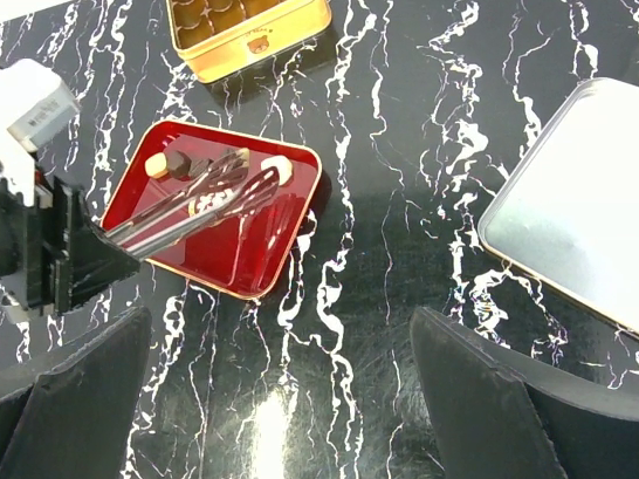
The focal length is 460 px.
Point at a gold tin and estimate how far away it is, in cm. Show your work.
Pixel: (254, 15)
Edge pixels: (171, 28), (324, 28)
Size in pixels = 324 - 171 = 153 px
True size: about 18.4 cm
Distance from the camera = focal length * true size / size in pixels = 460 * 18.4 / 153 = 55.3 cm
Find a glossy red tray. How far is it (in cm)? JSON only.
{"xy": [236, 255], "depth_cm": 48.0}
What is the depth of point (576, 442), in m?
0.065
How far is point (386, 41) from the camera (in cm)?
50.1
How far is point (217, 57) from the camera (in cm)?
53.9
